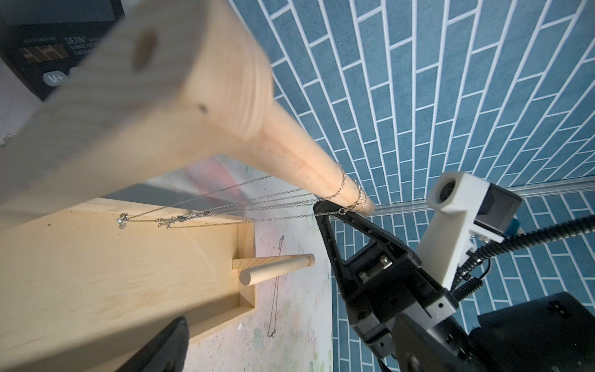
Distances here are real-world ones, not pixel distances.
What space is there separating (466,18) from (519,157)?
469 mm

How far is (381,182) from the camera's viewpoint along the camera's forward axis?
0.729m

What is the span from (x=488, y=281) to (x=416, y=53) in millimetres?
712

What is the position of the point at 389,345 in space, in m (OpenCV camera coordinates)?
(0.042, 0.058, 0.088)

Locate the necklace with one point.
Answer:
[179, 219]

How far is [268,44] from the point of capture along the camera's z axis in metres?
0.350

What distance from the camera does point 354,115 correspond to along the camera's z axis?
1.597 ft

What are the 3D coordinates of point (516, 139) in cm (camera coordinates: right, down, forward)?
(55.5, -13.9, 51.2)

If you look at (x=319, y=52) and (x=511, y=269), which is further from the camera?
(x=511, y=269)

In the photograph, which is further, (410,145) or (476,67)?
(410,145)

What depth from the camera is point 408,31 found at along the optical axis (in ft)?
1.069

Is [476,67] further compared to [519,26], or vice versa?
[476,67]

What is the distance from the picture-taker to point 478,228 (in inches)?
6.29

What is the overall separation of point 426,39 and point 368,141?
0.802ft

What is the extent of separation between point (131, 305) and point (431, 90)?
587mm

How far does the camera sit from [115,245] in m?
0.222

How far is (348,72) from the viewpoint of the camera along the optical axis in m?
0.393

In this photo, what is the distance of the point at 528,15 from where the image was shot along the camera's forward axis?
0.304m

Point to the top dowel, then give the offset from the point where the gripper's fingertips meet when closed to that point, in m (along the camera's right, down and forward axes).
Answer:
[298,161], offset (0.003, -0.062, -0.025)
